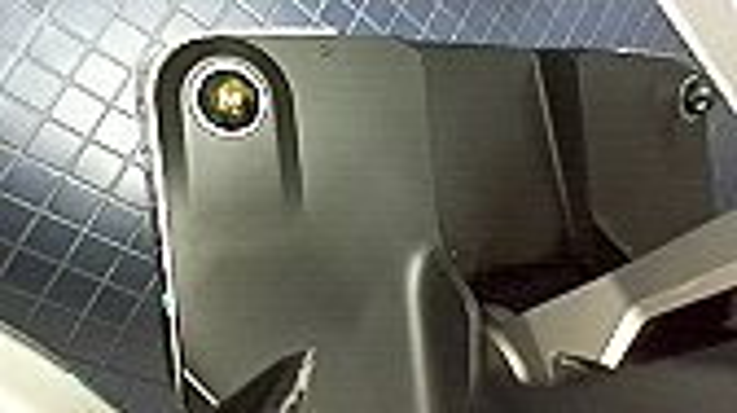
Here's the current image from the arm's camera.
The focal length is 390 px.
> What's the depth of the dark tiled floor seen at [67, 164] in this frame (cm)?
Around 48.6 cm.
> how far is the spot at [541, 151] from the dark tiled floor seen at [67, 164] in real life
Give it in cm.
It's about 57.5 cm.
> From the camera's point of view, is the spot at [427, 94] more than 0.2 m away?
Yes.
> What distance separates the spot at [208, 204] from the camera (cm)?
Estimated at 28.8 cm.
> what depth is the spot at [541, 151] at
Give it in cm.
44.4 cm, roughly.
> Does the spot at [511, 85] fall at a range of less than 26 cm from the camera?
No.
